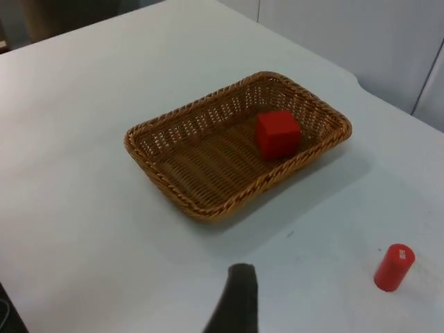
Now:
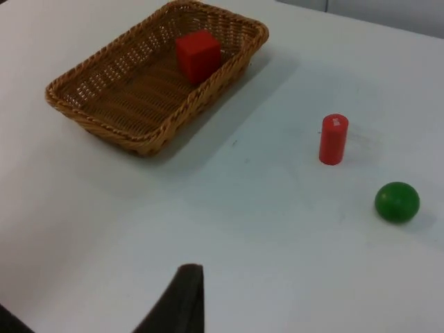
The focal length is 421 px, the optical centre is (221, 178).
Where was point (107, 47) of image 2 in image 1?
[192, 103]
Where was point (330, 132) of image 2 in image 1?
[394, 263]
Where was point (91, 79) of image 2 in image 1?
[170, 130]
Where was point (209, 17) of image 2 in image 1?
[295, 96]
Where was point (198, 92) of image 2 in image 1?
[268, 176]
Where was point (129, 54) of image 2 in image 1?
[210, 113]
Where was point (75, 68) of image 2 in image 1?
[159, 118]
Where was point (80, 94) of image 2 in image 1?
[156, 142]
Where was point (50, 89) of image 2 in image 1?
[131, 135]
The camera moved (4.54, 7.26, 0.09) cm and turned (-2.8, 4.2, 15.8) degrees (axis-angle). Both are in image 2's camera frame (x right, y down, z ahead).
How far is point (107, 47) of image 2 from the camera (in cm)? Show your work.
Match in image 1: (192, 103)
Lens distortion: small
With the camera's turn undone = (192, 103) rotated by (2.8, -4.2, -15.8) degrees = (138, 96)
Shift in y = 96 - 47 = 49 px
Pixels from centre = 96 - 178 = -82 px
Depth = (focal length × move down - pixels from centre × move ahead) / shift = (421 × 7.26 - (-82) × 0.09) / 49 = (3056.46 - (-7.38)) / 49 = 3063.84 / 49 = 62.5 cm
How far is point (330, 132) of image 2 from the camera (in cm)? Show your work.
Match in image 1: (394, 263)
Lens distortion: small
With the camera's turn undone = (394, 263) rotated by (2.8, -4.2, -15.8) degrees = (371, 196)
Shift in y = 196 - 132 = 64 px
Pixels from centre = 196 - 178 = 18 px
Depth = (focal length × move down - pixels from centre × move ahead) / shift = (421 × 7.26 - 18 × 0.09) / 64 = (3056.46 - 1.62) / 64 = 3054.84 / 64 = 47.7 cm
